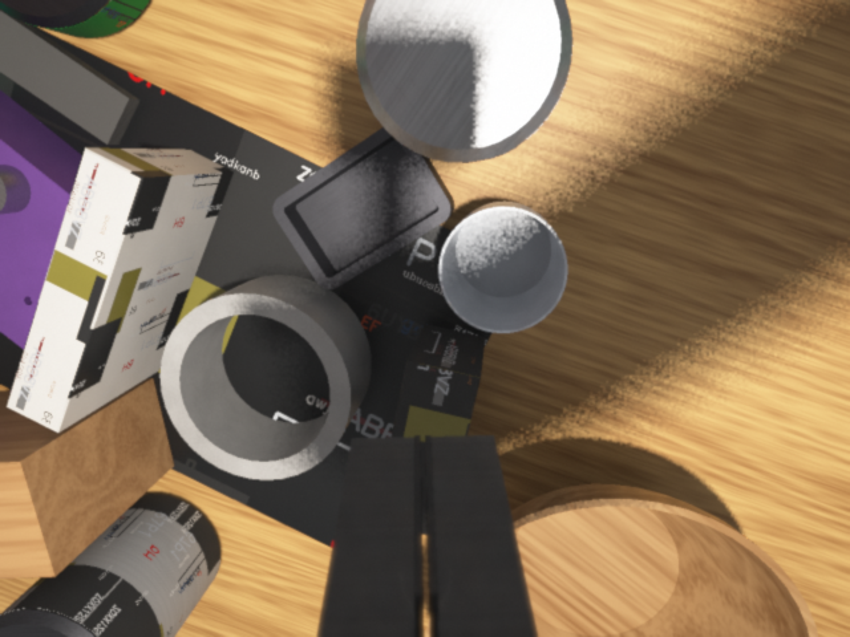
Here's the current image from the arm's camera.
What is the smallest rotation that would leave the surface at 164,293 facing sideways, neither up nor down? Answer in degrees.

0°.

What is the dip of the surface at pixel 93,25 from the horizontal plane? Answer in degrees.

90°.

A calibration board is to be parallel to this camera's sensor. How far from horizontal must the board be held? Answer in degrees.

16°.

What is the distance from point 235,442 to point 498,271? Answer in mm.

162 millimetres.

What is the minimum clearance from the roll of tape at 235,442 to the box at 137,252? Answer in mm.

17 millimetres.

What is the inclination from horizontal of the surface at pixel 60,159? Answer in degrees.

90°.

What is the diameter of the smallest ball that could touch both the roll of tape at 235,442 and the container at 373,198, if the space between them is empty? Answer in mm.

7 millimetres.

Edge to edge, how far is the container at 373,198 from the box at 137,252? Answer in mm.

32 millimetres.

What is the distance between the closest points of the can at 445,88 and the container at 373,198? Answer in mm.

4 millimetres.

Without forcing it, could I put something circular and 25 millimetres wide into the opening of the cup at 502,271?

Yes.

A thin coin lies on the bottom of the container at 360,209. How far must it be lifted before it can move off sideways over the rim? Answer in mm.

19 millimetres.

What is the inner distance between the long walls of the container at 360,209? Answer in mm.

40 millimetres.

